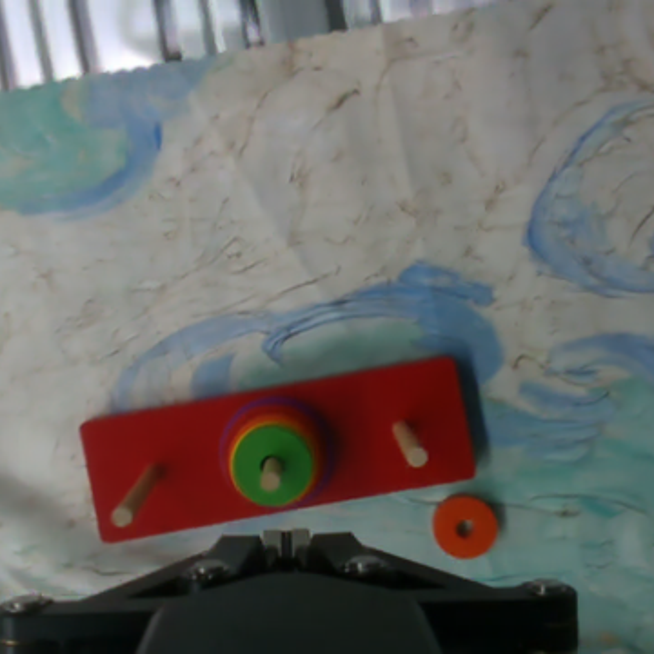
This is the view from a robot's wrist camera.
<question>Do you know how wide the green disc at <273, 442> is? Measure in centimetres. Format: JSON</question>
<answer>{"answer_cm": 3.6}</answer>
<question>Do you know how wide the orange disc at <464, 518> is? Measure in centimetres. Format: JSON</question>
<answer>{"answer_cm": 3.0}</answer>
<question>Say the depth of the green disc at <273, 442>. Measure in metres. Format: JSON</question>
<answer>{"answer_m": 0.349}</answer>
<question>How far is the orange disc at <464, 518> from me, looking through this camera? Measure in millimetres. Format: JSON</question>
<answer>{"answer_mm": 387}</answer>
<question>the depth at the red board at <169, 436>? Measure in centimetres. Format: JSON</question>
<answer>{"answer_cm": 38.3}</answer>
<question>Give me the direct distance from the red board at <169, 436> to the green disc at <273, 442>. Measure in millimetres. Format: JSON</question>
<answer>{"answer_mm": 60}</answer>
